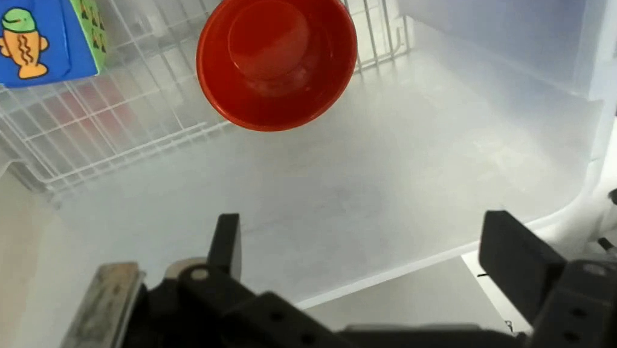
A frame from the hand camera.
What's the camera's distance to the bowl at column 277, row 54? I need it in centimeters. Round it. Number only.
47
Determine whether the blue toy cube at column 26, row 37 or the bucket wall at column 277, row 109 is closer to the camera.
blue toy cube
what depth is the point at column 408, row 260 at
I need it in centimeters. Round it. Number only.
37
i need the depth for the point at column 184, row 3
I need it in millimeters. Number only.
434
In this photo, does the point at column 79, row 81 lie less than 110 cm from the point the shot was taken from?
yes
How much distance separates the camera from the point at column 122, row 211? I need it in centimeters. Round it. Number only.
49
